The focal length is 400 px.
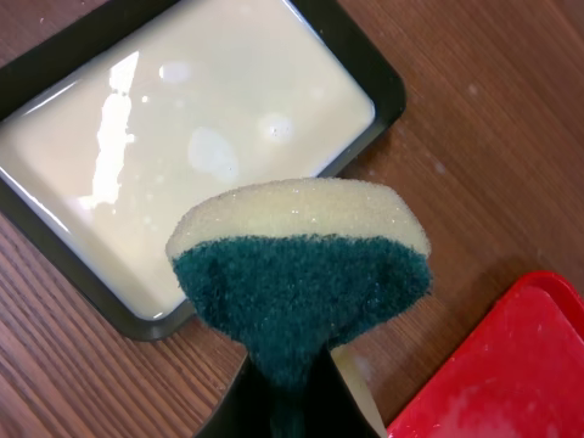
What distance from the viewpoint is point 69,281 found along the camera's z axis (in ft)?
0.797

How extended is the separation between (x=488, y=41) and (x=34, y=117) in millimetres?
404

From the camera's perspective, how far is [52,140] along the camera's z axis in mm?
269

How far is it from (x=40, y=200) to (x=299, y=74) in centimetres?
21.4

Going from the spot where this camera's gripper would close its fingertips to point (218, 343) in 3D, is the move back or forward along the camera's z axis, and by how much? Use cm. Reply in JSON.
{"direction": "forward", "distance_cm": 19.0}

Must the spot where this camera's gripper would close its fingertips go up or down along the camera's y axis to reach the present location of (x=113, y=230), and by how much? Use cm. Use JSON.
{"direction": "up", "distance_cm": 2.6}

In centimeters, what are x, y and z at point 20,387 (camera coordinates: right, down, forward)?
(-17.4, 10.8, 24.9)

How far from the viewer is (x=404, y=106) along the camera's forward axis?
30.2 cm

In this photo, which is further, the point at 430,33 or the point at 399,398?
the point at 430,33

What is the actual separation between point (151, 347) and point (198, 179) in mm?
123

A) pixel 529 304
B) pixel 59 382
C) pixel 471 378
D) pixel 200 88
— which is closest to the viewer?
pixel 59 382

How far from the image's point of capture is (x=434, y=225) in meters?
0.347

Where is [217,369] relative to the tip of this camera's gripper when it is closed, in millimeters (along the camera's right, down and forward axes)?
(-53, 74, 188)

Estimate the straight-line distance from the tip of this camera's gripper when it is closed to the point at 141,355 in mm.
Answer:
212

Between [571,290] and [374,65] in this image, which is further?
[571,290]

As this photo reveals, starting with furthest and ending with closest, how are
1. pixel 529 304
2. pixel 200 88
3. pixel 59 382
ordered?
pixel 529 304, pixel 200 88, pixel 59 382

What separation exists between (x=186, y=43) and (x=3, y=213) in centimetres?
17.5

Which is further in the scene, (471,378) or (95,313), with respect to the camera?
(471,378)

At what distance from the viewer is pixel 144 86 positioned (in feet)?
0.951

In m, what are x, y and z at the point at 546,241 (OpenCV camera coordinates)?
(0.246, 0.022, 0.379)

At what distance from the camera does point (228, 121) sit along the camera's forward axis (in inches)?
11.96

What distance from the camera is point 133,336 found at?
0.785ft

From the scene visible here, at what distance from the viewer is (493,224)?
1.194ft

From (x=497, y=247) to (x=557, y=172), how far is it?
111mm

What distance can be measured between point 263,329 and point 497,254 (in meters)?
0.347

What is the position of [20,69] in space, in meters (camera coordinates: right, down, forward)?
(-0.167, -0.091, 0.240)

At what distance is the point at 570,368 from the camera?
36.6 centimetres
